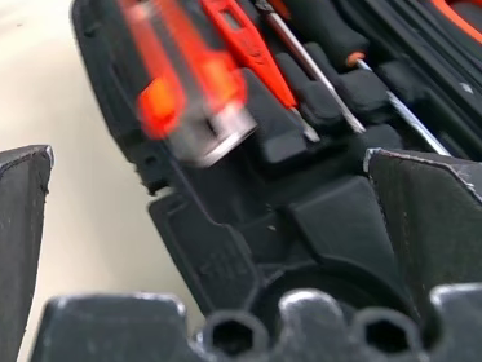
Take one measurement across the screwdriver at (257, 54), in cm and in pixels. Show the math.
Real span ≈ 1.5 cm
Opposite edges: (242, 65), (268, 48)
Span in pixels = √((268 - 242)² + (65 - 48)²) = 31 px
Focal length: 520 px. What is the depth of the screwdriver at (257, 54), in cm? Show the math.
Distance = focal length · real span / span in pixels = 520 · 1.5 / 31 = 25.2 cm
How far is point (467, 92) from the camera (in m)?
0.218
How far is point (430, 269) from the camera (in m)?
0.082
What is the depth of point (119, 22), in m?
0.192
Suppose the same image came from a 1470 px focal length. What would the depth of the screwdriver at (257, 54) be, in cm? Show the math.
Distance = focal length · real span / span in pixels = 1470 · 1.5 / 31 = 71.1 cm
